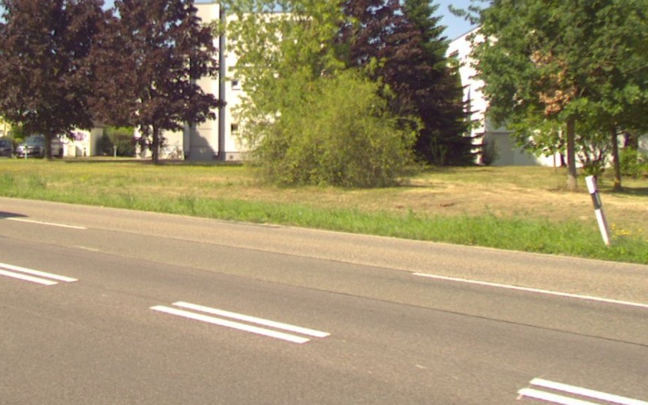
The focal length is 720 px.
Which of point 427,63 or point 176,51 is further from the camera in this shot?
point 427,63

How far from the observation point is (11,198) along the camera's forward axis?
1094cm

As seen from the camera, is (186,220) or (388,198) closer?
(186,220)

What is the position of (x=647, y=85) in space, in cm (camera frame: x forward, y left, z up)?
(2030, -838, 307)

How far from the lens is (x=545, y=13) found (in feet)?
61.4

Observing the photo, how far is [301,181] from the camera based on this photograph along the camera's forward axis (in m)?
19.7

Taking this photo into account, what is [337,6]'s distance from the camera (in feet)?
94.7

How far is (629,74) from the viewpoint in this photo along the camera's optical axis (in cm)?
1901

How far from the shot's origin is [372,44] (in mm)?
40825

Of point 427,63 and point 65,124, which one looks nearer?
point 65,124

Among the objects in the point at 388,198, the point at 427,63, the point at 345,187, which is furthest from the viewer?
the point at 427,63

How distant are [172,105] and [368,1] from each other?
11613 mm

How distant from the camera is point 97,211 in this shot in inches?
601

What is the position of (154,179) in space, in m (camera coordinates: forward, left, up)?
(24.98, 6.01, 0.74)

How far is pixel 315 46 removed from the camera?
26.8 meters

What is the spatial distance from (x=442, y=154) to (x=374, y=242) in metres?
29.0

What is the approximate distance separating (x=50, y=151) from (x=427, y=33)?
2185 cm

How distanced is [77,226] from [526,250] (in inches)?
278

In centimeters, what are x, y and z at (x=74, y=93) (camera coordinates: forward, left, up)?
(3662, 1332, 557)

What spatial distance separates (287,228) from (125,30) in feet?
71.3

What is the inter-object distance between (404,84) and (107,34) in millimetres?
14703

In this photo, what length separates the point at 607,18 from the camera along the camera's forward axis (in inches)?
726

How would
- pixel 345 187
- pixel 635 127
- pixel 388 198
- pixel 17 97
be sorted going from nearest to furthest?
1. pixel 388 198
2. pixel 345 187
3. pixel 635 127
4. pixel 17 97
